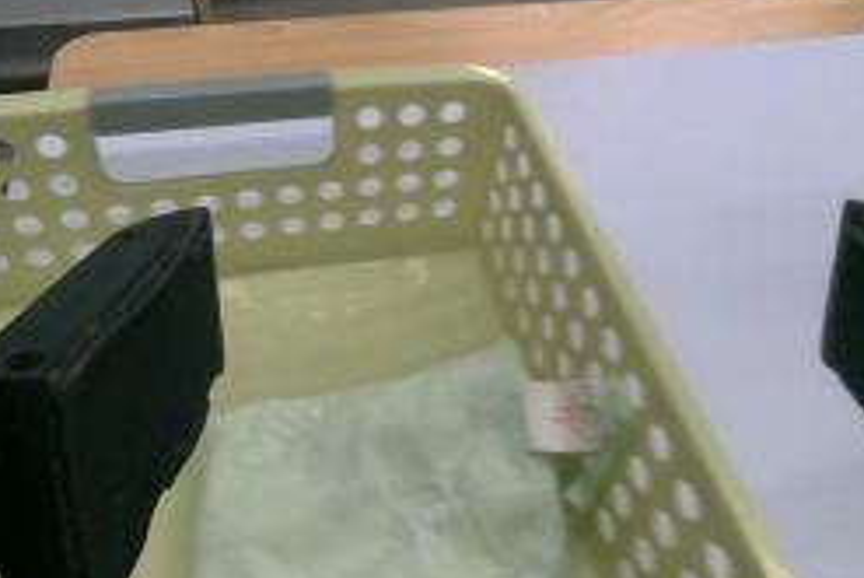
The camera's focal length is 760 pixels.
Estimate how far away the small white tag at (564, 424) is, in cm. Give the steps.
True span ≈ 1.9 cm
Edge pixels: (564, 383), (564, 450)
Apparent span = 450 - 383 = 67 px
Depth = focal length × true span / apparent span = 760 × 1.9 / 67 = 21.6 cm
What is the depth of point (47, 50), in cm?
136.6
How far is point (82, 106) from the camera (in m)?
0.243
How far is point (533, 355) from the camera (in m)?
0.263
